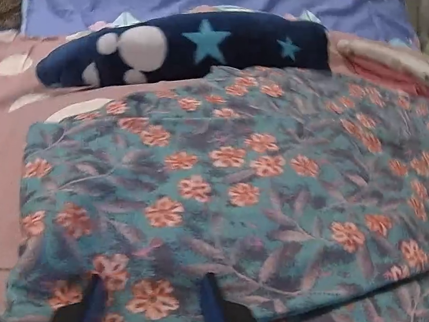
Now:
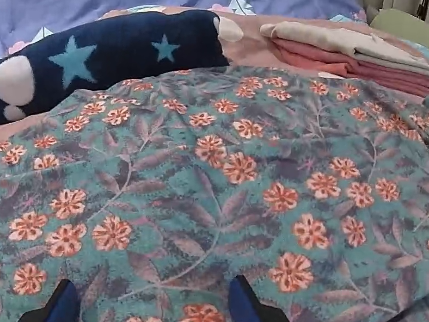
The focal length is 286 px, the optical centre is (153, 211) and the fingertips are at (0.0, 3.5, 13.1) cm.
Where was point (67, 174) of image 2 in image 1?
[254, 122]
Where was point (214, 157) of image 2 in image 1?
[356, 132]
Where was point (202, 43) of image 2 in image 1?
[316, 49]
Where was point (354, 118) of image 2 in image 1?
out of view
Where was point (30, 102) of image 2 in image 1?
[157, 69]
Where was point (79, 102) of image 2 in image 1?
[229, 74]
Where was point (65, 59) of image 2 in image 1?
[199, 38]
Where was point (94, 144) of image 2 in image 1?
[262, 107]
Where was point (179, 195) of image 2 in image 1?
[343, 150]
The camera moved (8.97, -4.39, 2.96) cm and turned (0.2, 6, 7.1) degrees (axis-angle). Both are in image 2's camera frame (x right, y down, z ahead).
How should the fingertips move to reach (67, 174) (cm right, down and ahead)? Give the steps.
Match in image 1: (254, 122)
Lens distortion: noticeable, but triangulation still works here
With the camera's turn undone = (254, 122) rotated by (-0.2, -6, -7.1) degrees = (210, 116)
Shift in x = 210 - 67 = 143 px
Pixels from centre = 210 - 153 = 57 px
Depth = (focal length * move right - pixels from centre * move ahead) / shift = (286 * 8.97 - 57 * 2.96) / 143 = (2565.42 - 168.72) / 143 = 2396.7 / 143 = 16.8 cm
Right of the camera ≈ -5.2 cm
Down from the camera ≈ -2.3 cm
From the fingertips = (right, down, depth) - fingertips = (-5.2, -2.3, 16.8) - (0.0, 3.5, 13.1) = (-5.2, -5.8, 3.7) cm
Between the fingers? no
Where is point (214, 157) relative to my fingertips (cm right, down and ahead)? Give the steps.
Match in image 1: (356, 132)
Lens distortion: too large to triangulate
Depth by eye ≈ 15.5 cm
Right of the camera ≈ 3.4 cm
Down from the camera ≈ -3.1 cm
From the fingertips = (right, down, depth) - fingertips = (3.4, -3.1, 15.5) - (0.0, 3.5, 13.1) = (3.4, -6.6, 2.4) cm
Between the fingers? no
